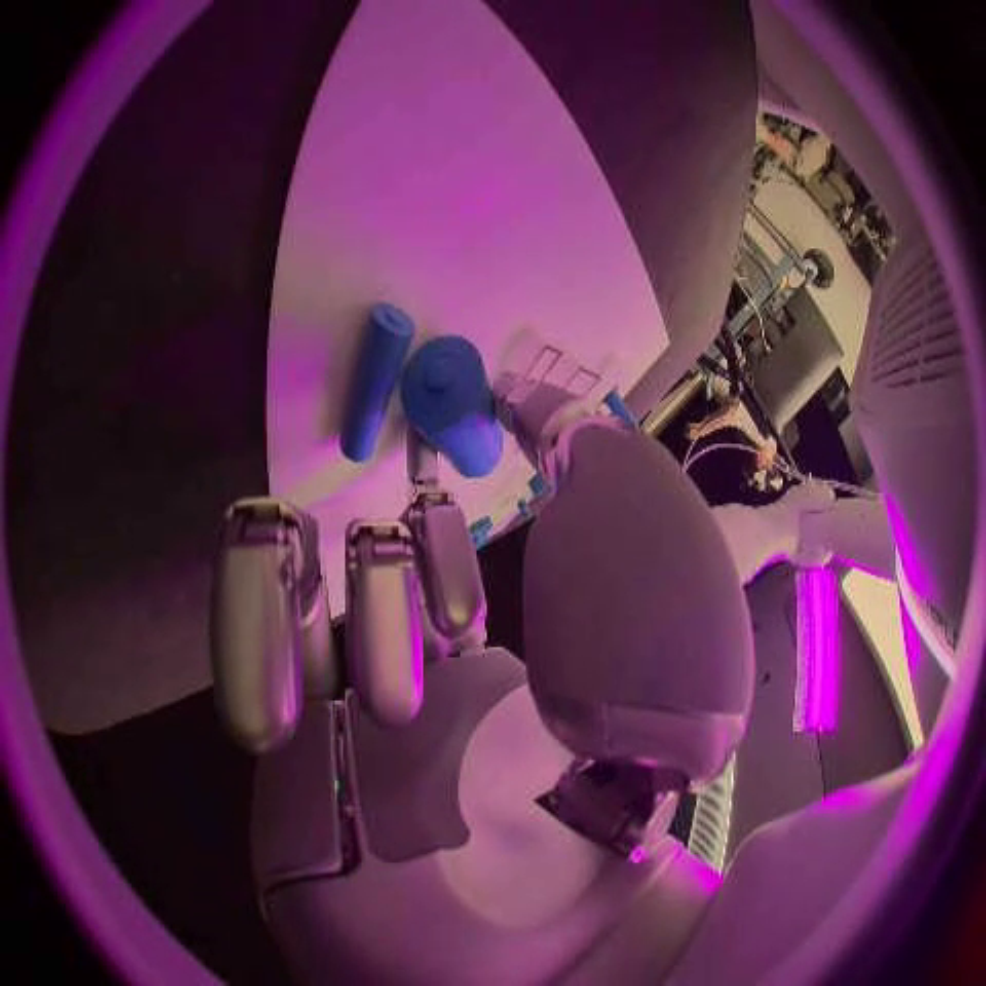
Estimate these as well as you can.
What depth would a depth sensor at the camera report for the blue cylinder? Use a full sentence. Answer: From the viewpoint of this photo, the blue cylinder is 7.9 cm away.
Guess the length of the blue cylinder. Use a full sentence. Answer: The real-world length of the blue cylinder comes to approximately 4.8 cm.
